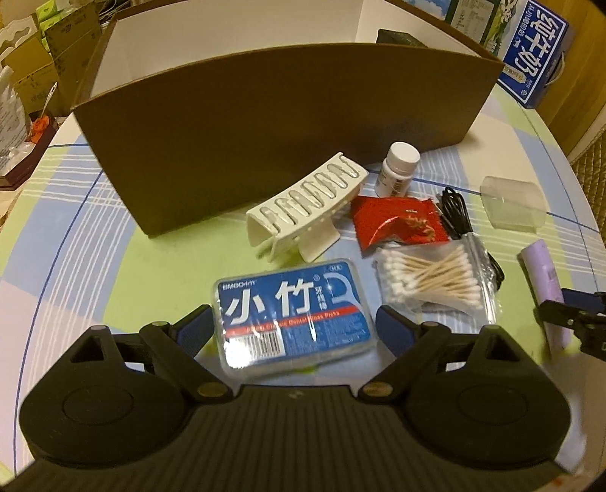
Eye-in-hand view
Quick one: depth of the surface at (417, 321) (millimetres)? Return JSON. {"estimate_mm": 176}
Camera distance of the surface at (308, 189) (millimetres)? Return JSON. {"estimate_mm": 174}
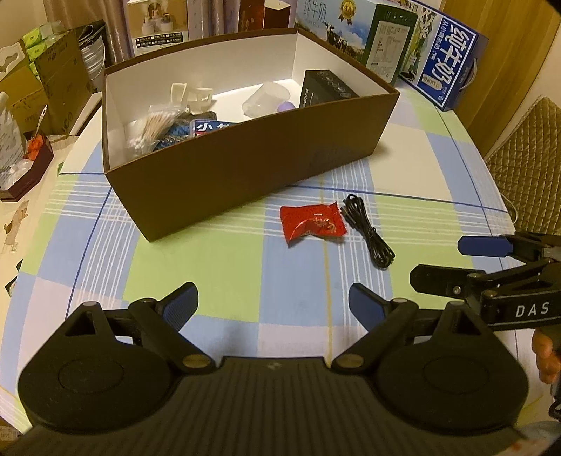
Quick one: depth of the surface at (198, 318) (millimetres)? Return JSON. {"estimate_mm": 238}
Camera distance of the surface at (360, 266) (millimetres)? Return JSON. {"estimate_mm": 282}
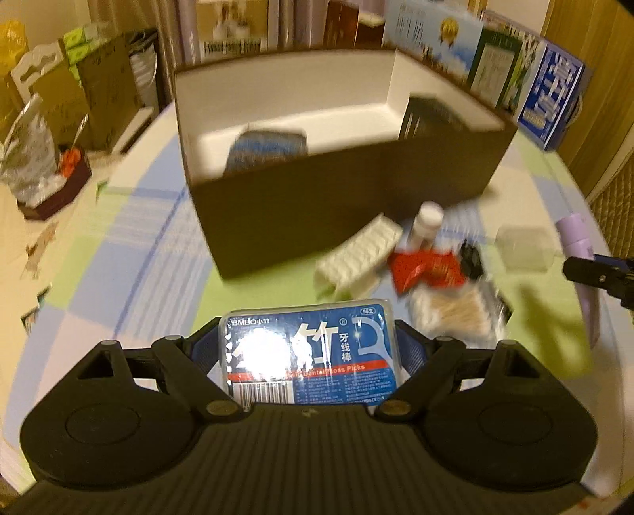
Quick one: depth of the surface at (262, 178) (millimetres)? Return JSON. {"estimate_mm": 183}
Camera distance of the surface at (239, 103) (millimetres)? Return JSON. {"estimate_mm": 368}
